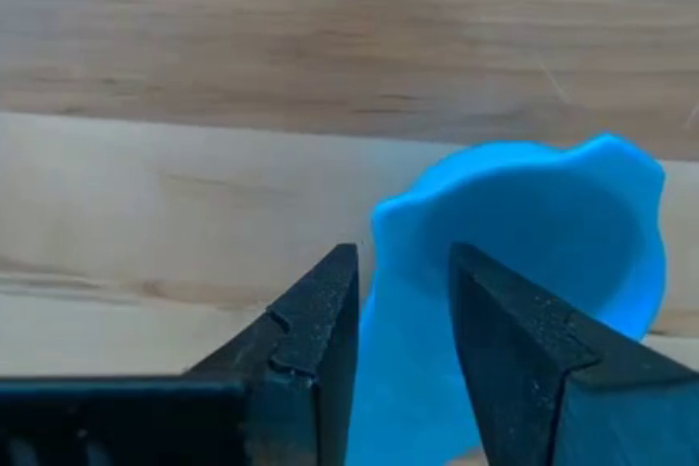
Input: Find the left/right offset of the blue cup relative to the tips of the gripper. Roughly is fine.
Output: Right 1 inch
